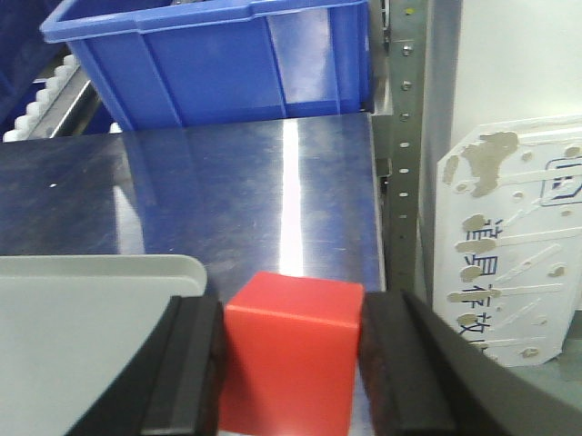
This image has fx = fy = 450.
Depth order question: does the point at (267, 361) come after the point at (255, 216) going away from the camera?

no

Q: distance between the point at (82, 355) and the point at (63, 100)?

around 18.8 inches

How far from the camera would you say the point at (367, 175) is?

around 16.7 inches

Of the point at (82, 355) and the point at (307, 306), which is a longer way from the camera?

the point at (82, 355)

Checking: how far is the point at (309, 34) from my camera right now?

around 18.3 inches

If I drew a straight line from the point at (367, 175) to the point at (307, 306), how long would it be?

around 12.9 inches

